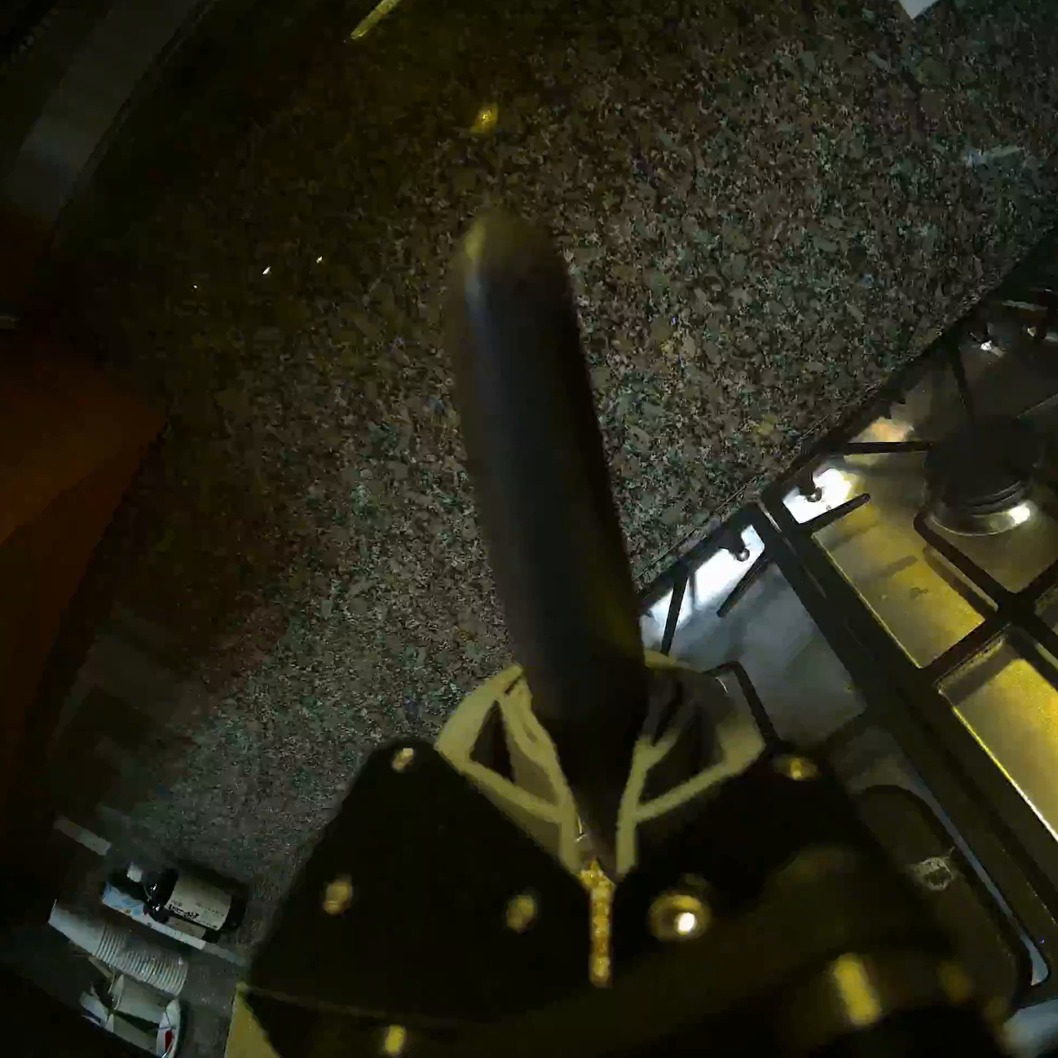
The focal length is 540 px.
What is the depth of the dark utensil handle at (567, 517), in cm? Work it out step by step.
Actual size ≈ 2.2 cm
Edge pixels: (485, 535), (614, 508)
Size in the image = √((614 - 485)² + (535 - 508)²) = 132 px
Depth = focal length · actual size / size in the image = 540 · 2.2 / 132 = 9.0 cm
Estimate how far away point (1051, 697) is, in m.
0.26
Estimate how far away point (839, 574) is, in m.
0.37
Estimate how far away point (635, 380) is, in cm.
49.0
